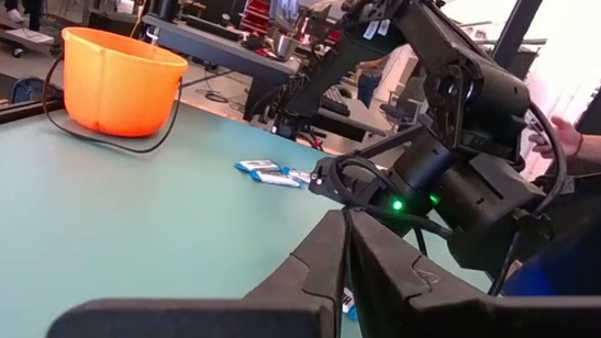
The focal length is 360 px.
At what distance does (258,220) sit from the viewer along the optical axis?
1.628ft

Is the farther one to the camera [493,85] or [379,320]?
[493,85]

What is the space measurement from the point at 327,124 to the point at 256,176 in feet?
1.76

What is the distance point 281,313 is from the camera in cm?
3.5

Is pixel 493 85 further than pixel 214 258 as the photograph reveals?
No

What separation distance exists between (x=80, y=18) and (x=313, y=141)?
17.271ft

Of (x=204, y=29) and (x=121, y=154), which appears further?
(x=204, y=29)

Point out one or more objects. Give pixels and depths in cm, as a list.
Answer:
- orange bucket (122, 80): 51.8 cm

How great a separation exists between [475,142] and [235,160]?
45.6cm

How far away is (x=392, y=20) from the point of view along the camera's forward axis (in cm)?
42.0

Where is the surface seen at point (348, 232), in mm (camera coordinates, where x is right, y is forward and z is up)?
(12, 91, -16)

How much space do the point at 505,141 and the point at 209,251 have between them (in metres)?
0.32

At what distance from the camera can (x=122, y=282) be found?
0.32 meters

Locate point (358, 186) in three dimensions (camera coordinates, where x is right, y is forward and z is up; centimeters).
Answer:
(5.8, 35.4, -1.7)

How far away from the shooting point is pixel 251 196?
549mm

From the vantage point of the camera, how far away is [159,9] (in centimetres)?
109.7

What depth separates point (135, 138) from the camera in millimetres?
597

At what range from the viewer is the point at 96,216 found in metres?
0.39
